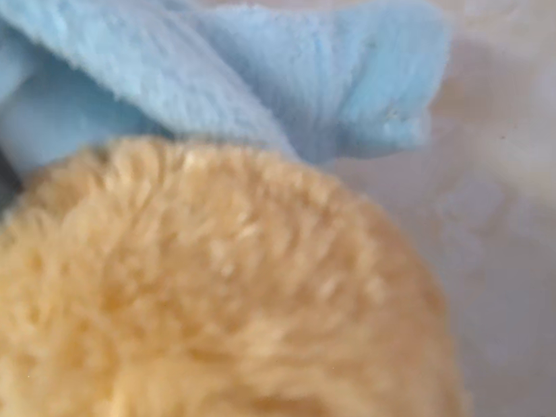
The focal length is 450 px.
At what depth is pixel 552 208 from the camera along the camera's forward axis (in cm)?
15.5

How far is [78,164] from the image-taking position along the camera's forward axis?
57 mm

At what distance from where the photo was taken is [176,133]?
6.4 centimetres

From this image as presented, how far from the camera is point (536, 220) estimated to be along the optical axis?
15.5 cm

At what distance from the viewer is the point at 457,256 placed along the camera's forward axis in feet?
0.503

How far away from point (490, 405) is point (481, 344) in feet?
0.049

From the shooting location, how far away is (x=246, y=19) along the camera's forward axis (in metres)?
0.095

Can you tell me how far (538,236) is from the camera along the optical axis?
6.01 inches

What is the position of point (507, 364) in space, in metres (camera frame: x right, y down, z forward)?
(0.058, 0.040, 0.140)

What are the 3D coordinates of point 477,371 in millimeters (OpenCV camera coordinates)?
(51, 42, 140)

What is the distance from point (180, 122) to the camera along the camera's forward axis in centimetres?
6.3

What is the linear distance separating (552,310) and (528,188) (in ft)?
0.111

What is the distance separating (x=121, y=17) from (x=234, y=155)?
0.073ft

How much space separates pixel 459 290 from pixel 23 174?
0.128 m

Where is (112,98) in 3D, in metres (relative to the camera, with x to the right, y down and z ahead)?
(-0.023, -0.015, 0.061)

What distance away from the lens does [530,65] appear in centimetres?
17.4
